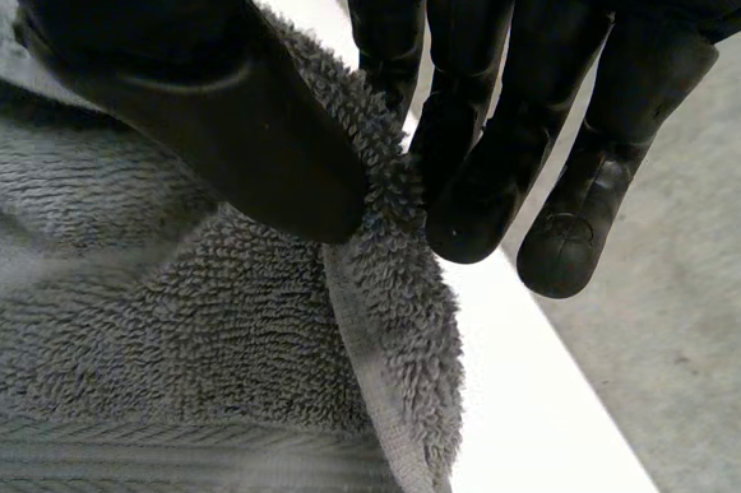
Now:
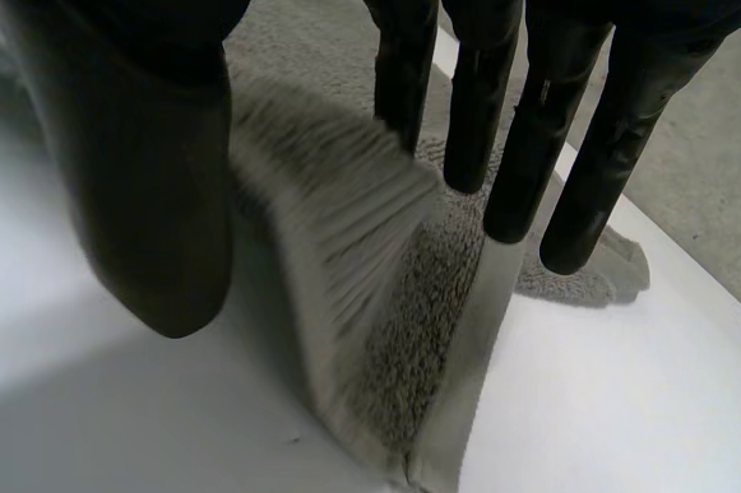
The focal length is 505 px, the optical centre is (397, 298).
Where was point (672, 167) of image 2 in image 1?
[599, 318]
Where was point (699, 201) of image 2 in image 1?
[615, 354]
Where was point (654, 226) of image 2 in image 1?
[573, 365]
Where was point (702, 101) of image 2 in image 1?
[633, 270]
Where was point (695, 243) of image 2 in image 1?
[605, 388]
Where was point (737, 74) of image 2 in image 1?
[665, 258]
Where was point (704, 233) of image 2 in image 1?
[614, 382]
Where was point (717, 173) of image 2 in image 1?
[633, 335]
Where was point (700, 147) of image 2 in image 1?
[625, 308]
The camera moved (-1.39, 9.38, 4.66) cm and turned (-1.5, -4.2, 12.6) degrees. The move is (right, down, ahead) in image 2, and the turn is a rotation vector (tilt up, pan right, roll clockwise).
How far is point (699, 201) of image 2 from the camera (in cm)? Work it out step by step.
Same point in image 1: (615, 354)
Lens distortion: small
Without the rotation = (615, 354) rotated by (1.5, 4.2, -12.6) degrees = (666, 288)
Disparity in y = 288 - 201 = 87 px
Pixels from centre = 288 - 298 = -10 px
Depth = (focal length · move down - pixels from centre · move ahead) / disparity = (505 · 9.38 - (-10) · 4.66) / 87 = (4736.9 - (-46.6)) / 87 = 4783.5 / 87 = 55.0 cm
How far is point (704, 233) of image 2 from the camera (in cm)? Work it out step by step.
Same point in image 1: (614, 382)
Lens distortion: small
Without the rotation = (614, 382) rotated by (1.5, 4.2, -12.6) degrees = (671, 316)
Disparity in y = 316 - 233 = 83 px
Pixels from centre = 316 - 298 = 18 px
Depth = (focal length · move down - pixels from centre · move ahead) / disparity = (505 · 9.38 - 18 · 4.66) / 83 = (4736.9 - 83.88) / 83 = 4653.02 / 83 = 56.1 cm
